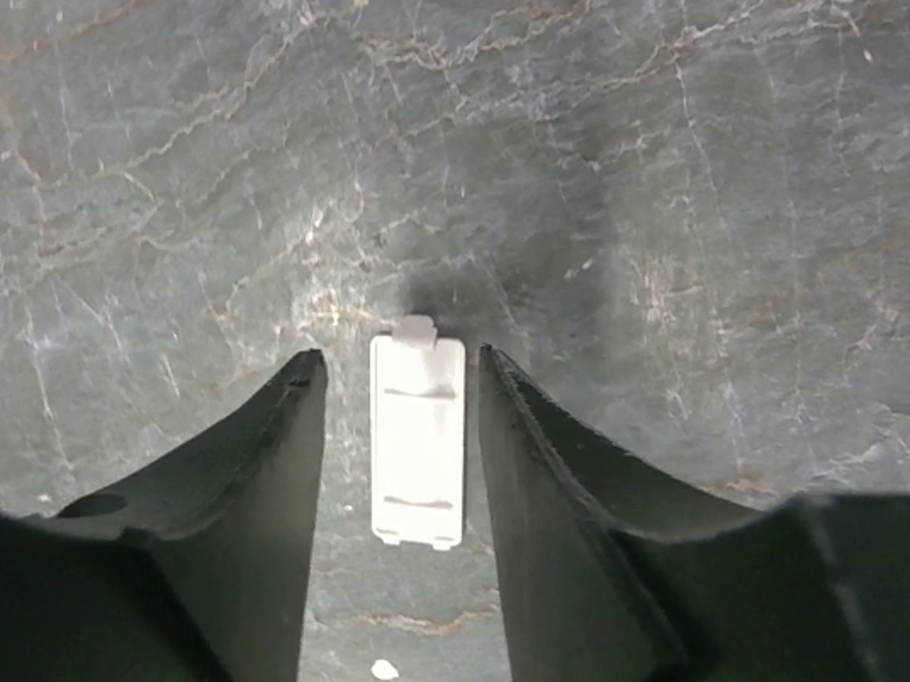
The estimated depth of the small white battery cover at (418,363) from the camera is 0.185 meters.
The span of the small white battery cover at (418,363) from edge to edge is 0.024 meters.
